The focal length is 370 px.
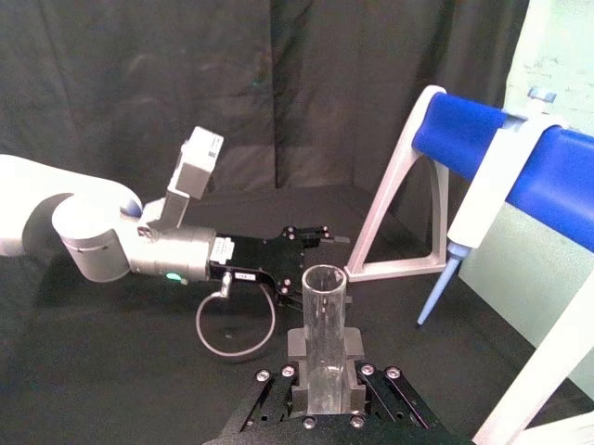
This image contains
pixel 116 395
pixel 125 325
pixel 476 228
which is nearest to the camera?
pixel 476 228

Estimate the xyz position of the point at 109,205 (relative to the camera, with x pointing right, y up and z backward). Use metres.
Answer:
(-0.185, 0.018, -0.362)

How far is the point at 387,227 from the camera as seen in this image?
0.68 metres

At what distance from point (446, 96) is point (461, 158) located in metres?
0.08

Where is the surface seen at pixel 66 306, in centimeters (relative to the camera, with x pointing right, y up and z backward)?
(-29.4, -10.7, -46.4)

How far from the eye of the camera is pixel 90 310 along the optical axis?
0.46 m

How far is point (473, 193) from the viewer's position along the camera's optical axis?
311mm

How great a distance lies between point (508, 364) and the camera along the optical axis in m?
0.42

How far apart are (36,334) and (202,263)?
0.23m

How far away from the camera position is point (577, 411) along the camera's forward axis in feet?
1.22

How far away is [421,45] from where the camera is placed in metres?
0.73

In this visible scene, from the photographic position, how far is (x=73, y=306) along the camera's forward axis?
0.46 metres

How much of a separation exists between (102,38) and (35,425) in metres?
0.58

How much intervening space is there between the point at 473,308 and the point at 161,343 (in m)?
0.41

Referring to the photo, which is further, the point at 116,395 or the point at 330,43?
the point at 330,43

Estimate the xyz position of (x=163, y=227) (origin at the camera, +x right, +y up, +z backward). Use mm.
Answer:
(-123, -4, -340)

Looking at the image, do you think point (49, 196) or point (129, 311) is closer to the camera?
point (49, 196)

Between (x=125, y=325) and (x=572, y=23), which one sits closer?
(x=125, y=325)

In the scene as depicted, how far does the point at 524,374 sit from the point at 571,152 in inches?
6.70

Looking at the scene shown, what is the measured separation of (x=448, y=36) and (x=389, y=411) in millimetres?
790

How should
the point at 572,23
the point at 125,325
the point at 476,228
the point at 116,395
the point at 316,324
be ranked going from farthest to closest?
the point at 572,23 > the point at 125,325 > the point at 116,395 > the point at 476,228 > the point at 316,324

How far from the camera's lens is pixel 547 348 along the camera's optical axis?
0.853ft

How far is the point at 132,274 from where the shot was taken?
52.6cm
